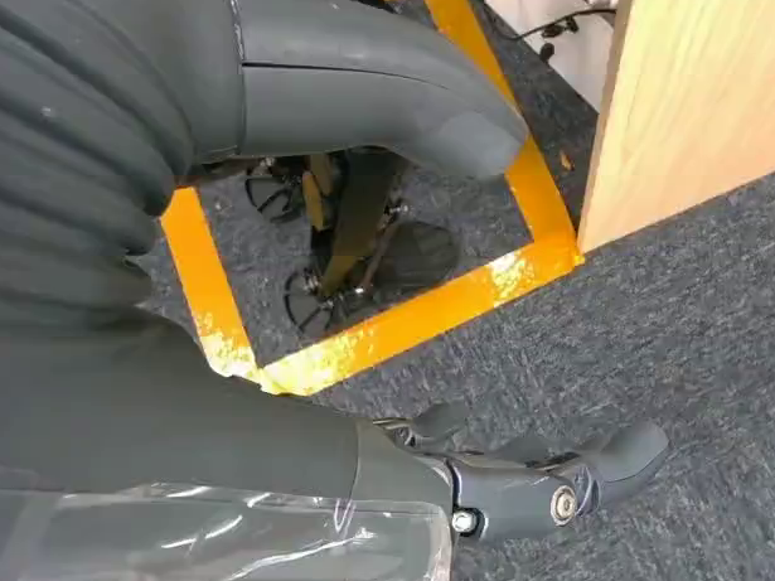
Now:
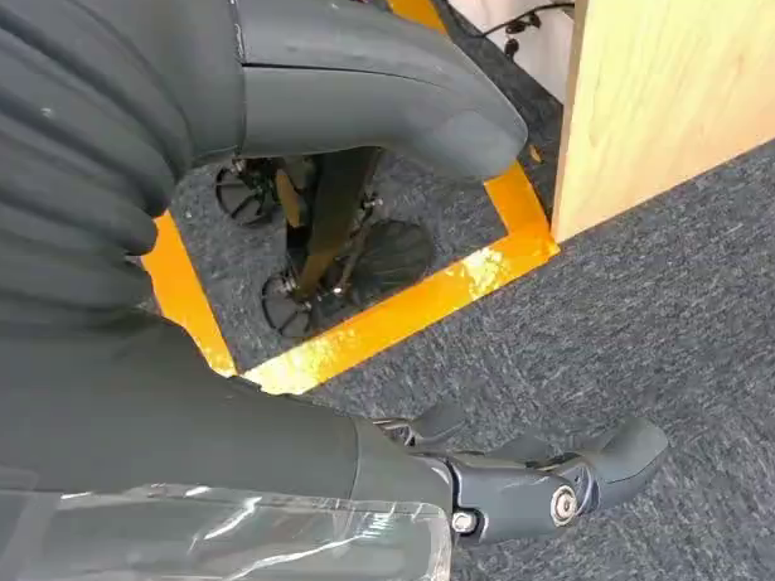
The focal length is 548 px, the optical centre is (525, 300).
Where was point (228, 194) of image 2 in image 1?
[257, 188]
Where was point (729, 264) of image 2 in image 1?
[758, 283]
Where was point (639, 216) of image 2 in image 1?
[668, 229]
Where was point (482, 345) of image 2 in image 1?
[500, 353]
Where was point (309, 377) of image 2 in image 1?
[327, 375]
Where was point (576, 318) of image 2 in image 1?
[598, 330]
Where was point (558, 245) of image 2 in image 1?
[584, 255]
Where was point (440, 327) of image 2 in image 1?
[460, 331]
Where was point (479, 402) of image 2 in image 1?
[495, 410]
